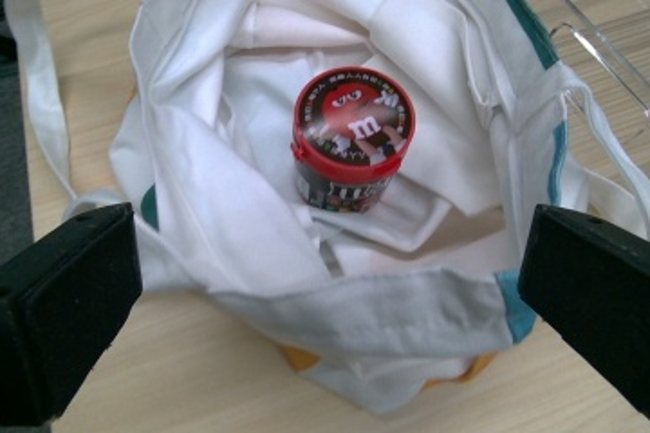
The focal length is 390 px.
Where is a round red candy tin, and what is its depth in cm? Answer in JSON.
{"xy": [352, 112], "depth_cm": 20.4}
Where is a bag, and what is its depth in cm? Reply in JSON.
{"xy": [376, 289], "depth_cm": 15.1}
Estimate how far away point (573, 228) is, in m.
0.078
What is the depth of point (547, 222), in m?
0.083
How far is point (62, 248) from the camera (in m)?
0.070
